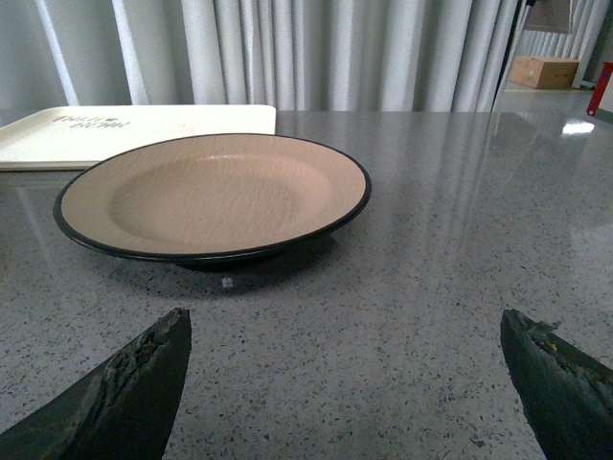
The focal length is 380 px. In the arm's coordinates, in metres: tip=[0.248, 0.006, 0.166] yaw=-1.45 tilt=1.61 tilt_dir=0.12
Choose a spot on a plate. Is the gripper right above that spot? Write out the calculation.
Plate: pixel (215, 198)
Spot straight below the gripper: below the image
Offset right in the image ≈ -0.087 m
Offset up in the image ≈ 0.222 m
Image right, in the arm's axes = (cos(yaw), sin(yaw)) = (cos(-1.45), sin(-1.45)) = (0.121, -0.993)
Image up, in the arm's axes = (-sin(yaw), cos(yaw)) = (0.993, 0.121)
Move = offset right · image right + offset up · image up = -0.087 · (0.121, -0.993) + 0.222 · (0.993, 0.121) = (0.210, 0.113) m
New position = tip + move = (0.248, 0.006) + (0.210, 0.113) = (0.458, 0.119) m
Length of the move = √(0.210² + 0.113²) = 0.238 m
Lined up (within 0.02 m)? 0.238 ≥ 0.02, so no
